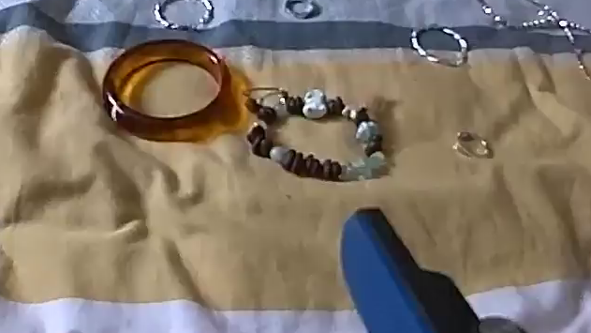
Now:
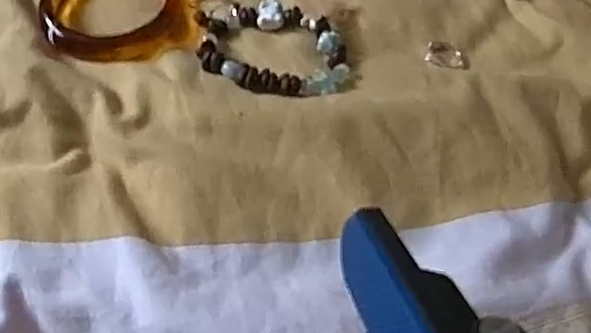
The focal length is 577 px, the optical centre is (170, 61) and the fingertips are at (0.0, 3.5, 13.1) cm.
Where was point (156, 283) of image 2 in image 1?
out of view
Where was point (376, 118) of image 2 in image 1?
[409, 203]
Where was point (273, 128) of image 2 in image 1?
[316, 210]
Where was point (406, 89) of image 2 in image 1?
[436, 177]
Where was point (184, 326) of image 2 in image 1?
out of view
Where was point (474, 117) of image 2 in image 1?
[496, 203]
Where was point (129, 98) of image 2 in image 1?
[186, 177]
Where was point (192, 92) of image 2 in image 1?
[243, 174]
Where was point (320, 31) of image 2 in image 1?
[360, 121]
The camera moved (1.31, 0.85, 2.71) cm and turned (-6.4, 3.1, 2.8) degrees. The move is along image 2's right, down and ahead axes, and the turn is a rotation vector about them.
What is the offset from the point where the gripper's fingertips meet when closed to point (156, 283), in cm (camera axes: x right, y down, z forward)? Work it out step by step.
Same point in image 1: out of view, so can't triangulate
Depth ~ 19.8 cm
Right of the camera ~ -0.5 cm
Down from the camera ~ 8.0 cm
From the fingertips = (right, down, depth) - fingertips = (-0.5, 8.0, 19.8) - (0.0, 3.5, 13.1) = (-0.5, 4.5, 6.7) cm
Would the fingertips close on that exact spot? no
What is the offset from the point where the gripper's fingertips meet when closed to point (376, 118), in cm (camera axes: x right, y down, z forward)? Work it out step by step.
Same point in image 1: (409, 203)
Lens distortion: too large to triangulate
Depth ~ 23.6 cm
Right of the camera ~ 8.9 cm
Down from the camera ~ 2.4 cm
From the fingertips = (right, down, depth) - fingertips = (8.9, 2.4, 23.6) - (0.0, 3.5, 13.1) = (8.9, -1.1, 10.5) cm
Would the fingertips close on that exact spot? no
